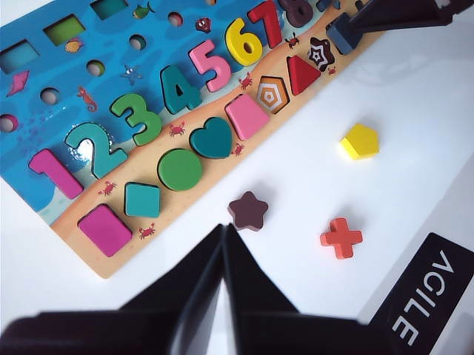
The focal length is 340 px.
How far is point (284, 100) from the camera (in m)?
0.32
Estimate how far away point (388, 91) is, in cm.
36.3
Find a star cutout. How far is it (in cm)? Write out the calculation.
Location: (247, 211)
Edge pixels: (239, 199), (260, 228)
Apparent size = √((260 − 239)² + (228 − 199)²) = 36 px
Physical size ≈ 3.0 cm
Distance from the camera = focal length × physical size ÷ apparent size = 340 × 3.0 ÷ 36 = 28.3 cm
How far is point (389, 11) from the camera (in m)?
0.25
